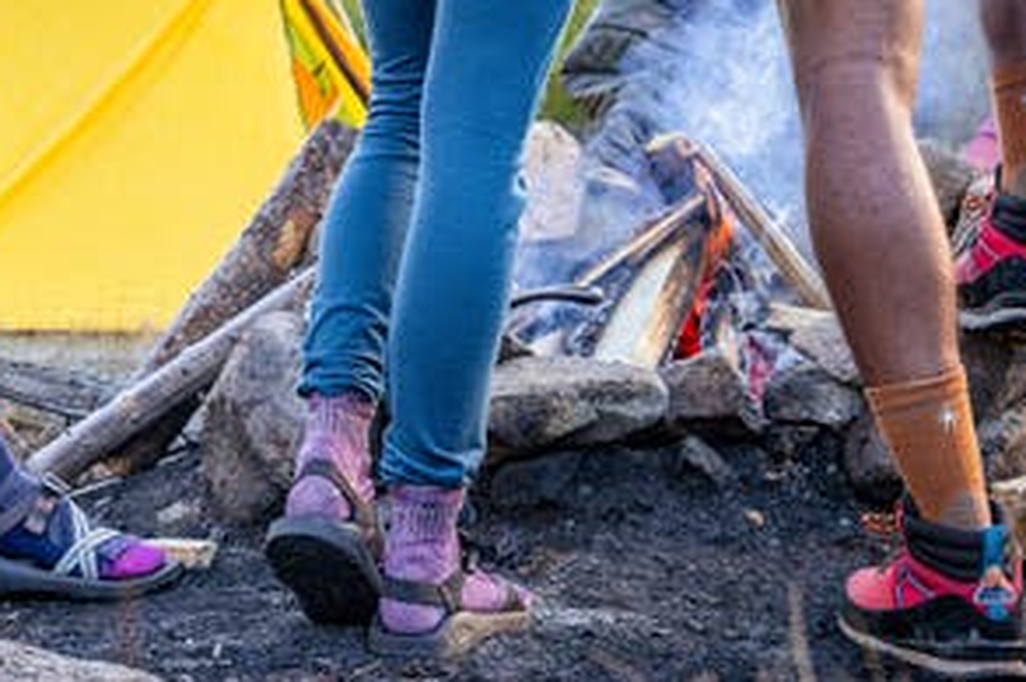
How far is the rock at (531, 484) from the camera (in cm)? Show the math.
Opposite edges: (490, 491), (582, 474)
Physical size ≈ 11.0 cm
Size in the image = sqrt((582 - 490)^2 + (491 - 474)^2) = 94 px
Focal length ≈ 1950 px
Depth = focal length * physical size / size in the image = 1950 * 11.0 / 94 = 228.2 cm
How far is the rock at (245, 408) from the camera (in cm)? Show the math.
Opposite edges: (252, 326), (252, 533)
Physical size ≈ 25.1 cm
Size in the image = 533 - 326 = 207 px
Depth = focal length * physical size / size in the image = 1950 * 25.1 / 207 = 236.4 cm
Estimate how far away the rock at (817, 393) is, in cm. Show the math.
Opposite edges: (762, 400), (861, 400)
Physical size ≈ 11.9 cm
Size in the image = 861 - 762 = 99 px
Depth = focal length * physical size / size in the image = 1950 * 11.9 / 99 = 234.4 cm
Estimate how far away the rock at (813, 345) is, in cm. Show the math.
Opposite edges: (769, 311), (858, 373)
Physical size ≈ 13.5 cm
Size in the image = sqrt((858 - 769)^2 + (373 - 311)^2) = 108 px
Depth = focal length * physical size / size in the image = 1950 * 13.5 / 108 = 243.8 cm
